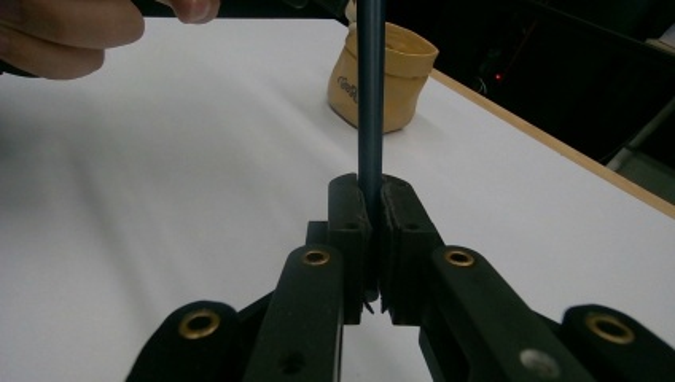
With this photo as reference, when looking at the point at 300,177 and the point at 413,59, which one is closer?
the point at 300,177

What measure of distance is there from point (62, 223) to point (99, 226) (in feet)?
0.055

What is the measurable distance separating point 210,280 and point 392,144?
0.197 metres

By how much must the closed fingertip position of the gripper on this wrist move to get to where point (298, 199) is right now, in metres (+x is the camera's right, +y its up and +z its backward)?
(-0.034, 0.001, -0.115)

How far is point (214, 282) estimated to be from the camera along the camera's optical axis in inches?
6.67

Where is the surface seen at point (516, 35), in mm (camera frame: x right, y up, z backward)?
(885, 763, -1690)

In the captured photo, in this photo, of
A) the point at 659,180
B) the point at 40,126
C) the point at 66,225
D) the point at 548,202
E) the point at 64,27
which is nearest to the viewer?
the point at 64,27

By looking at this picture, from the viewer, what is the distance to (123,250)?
171 mm

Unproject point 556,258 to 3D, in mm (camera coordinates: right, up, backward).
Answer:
(155, -48, -242)

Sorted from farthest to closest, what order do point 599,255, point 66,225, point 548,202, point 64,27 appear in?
point 548,202
point 599,255
point 66,225
point 64,27

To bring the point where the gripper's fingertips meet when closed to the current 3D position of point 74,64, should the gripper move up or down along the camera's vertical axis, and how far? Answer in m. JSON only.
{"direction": "up", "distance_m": 0.062}

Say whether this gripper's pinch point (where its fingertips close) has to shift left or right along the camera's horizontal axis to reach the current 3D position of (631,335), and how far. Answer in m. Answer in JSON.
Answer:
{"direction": "right", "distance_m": 0.035}

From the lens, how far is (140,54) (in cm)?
32.7

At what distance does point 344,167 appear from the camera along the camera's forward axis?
0.869 ft

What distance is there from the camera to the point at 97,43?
145mm

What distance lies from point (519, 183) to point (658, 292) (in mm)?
119

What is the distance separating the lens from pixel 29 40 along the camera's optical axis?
0.141 metres

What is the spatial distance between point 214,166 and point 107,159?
0.063m

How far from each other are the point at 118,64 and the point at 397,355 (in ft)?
1.066

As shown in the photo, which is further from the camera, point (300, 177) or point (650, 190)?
point (650, 190)

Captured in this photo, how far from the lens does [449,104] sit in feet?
1.334

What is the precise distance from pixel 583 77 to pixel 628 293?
146.5cm

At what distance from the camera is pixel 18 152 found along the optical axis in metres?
0.203

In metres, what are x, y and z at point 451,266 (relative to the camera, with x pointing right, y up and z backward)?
(0.022, -0.015, -0.066)

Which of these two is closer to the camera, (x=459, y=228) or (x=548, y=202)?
(x=459, y=228)

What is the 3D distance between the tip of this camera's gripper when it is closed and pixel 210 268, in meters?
0.101

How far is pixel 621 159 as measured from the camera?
1316mm
